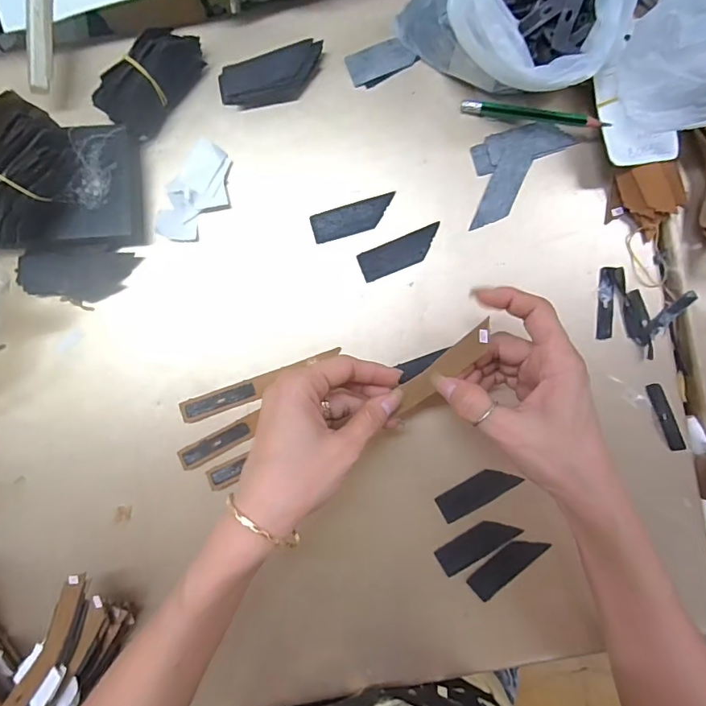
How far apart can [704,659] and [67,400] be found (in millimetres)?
458

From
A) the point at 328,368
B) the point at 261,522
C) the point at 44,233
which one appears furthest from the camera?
the point at 44,233

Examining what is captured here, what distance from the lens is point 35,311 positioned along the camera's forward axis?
1.142ft

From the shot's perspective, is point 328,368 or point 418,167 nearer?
point 328,368

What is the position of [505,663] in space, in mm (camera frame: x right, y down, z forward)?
(118, 239, 349)

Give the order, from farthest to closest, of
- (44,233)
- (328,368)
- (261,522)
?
(44,233)
(328,368)
(261,522)

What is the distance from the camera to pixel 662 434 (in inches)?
13.40

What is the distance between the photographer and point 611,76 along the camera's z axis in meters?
0.32

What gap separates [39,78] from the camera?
327mm

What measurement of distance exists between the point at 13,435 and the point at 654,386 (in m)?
0.49

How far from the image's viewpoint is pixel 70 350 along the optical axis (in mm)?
352

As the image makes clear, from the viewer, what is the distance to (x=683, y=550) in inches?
13.38

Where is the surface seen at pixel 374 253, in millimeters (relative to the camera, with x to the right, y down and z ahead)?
(17, -75, 348)

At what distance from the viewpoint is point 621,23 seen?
282 mm

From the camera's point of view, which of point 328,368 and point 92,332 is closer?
point 328,368

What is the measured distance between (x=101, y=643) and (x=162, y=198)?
0.32m

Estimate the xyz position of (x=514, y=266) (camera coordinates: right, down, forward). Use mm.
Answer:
(122, -66, 347)

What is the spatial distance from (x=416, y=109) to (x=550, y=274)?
16.1 centimetres

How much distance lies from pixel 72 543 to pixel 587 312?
0.43 meters

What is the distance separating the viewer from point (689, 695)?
263mm

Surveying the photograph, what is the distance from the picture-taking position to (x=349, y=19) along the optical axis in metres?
0.34

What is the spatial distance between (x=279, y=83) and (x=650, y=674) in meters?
0.46
